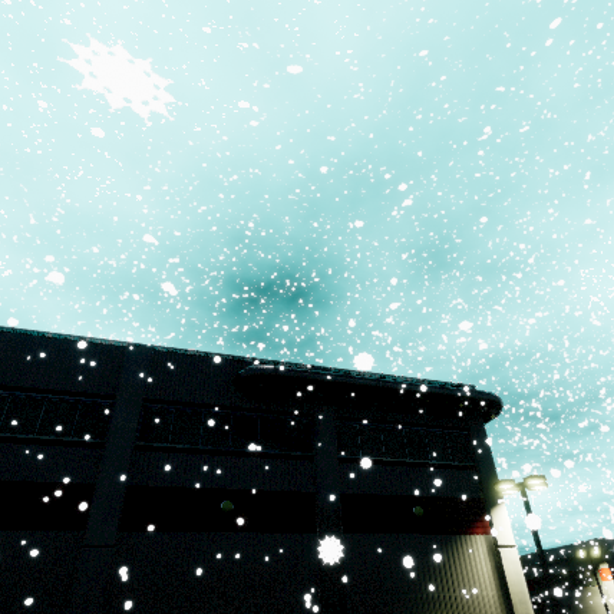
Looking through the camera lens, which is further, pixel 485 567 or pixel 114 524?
pixel 485 567

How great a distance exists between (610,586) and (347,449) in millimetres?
38769

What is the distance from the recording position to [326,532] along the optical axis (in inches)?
686

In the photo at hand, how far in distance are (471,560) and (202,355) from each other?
46.2ft

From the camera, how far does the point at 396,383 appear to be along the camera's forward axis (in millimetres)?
20953

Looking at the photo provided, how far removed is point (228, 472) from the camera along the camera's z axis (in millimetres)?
17808

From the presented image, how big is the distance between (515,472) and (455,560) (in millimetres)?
10579

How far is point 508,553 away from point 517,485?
9.14 feet

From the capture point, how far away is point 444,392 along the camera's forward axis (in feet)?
70.5

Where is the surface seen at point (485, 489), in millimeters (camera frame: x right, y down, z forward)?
(8112, 8313, 20532)

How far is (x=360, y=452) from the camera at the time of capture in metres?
20.1

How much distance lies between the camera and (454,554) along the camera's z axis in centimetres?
1866

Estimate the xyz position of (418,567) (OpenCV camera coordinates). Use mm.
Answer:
(4396, 10248, 17947)

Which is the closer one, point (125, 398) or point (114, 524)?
point (114, 524)

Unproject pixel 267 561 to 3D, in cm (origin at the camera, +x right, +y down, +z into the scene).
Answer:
(-137, 909, 1649)

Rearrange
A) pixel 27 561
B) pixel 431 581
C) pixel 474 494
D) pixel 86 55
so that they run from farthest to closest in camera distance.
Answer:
pixel 474 494
pixel 431 581
pixel 27 561
pixel 86 55

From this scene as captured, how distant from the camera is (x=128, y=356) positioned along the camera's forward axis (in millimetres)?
18979

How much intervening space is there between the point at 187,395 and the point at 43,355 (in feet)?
17.6

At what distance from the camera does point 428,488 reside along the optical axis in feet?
65.5

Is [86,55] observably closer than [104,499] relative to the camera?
Yes

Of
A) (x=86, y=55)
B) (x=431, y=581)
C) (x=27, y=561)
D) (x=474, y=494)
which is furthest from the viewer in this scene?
(x=474, y=494)

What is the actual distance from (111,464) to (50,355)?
5.07 m

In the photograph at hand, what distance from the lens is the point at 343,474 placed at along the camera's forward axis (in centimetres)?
1915
